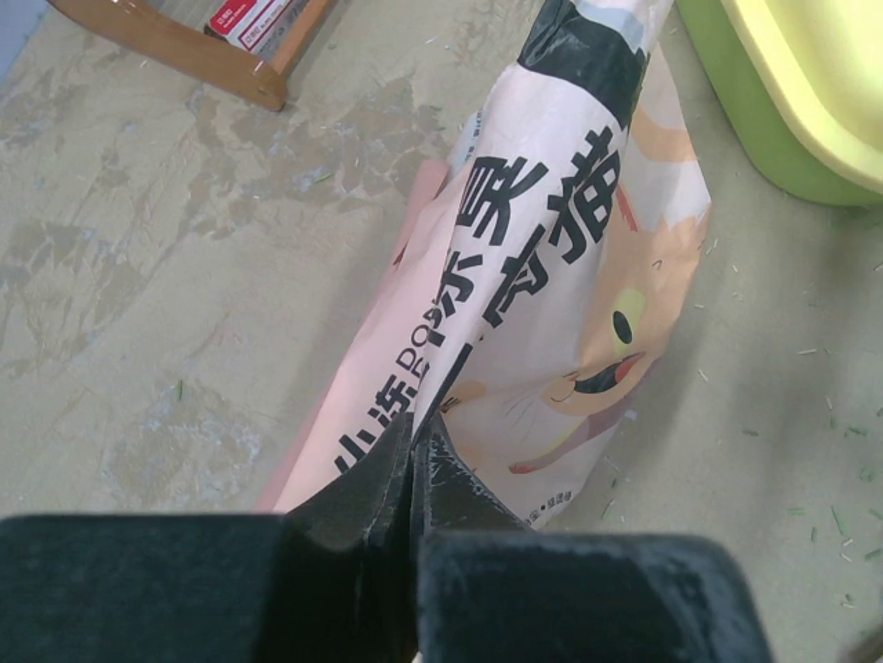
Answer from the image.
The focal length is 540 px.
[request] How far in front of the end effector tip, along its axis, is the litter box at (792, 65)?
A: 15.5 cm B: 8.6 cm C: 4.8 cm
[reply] A
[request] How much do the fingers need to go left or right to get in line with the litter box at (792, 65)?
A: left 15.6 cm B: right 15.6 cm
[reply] B
